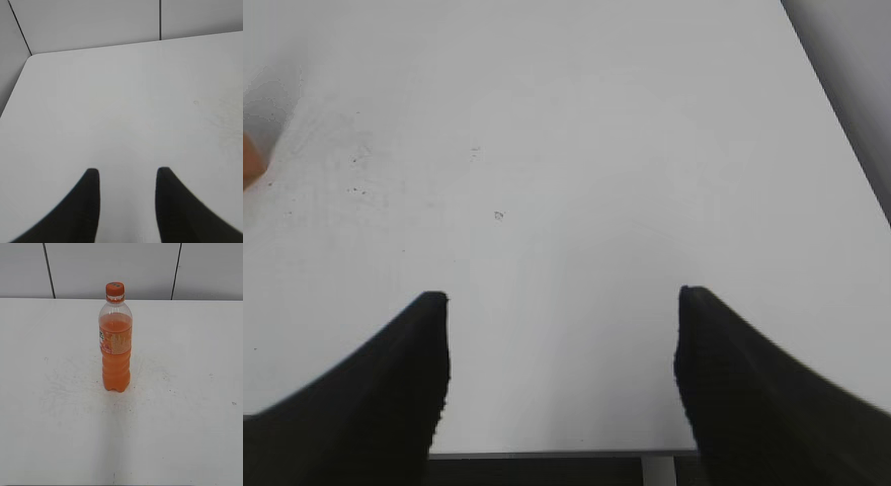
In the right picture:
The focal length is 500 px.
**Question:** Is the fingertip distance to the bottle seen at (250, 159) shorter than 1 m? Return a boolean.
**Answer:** True

